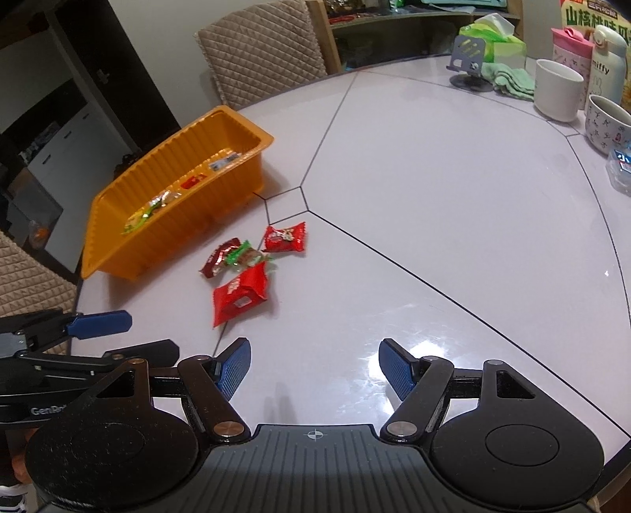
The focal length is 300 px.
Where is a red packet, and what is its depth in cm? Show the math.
Position in the image: (241, 293)
Edge pixels: (231, 280), (248, 310)
Size in the image = sqrt((248 - 231)^2 + (310 - 280)^2) = 34 px
Real size ≈ 2.9 cm
Distance from the camera = focal length * real size / size in the image = 300 * 2.9 / 34 = 25.6 cm
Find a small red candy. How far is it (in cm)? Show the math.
Position in the image: (288, 239)
Edge pixels: (264, 238), (305, 236)
Size in the image = sqrt((305 - 264)^2 + (238 - 236)^2) = 41 px
Real size ≈ 3.9 cm
Distance from the camera = focal length * real size / size in the image = 300 * 3.9 / 41 = 28.5 cm
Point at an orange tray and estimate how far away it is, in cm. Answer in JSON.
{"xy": [126, 255], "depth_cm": 29.3}
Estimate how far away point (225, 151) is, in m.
0.440
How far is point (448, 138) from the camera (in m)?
0.325
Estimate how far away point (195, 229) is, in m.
0.339
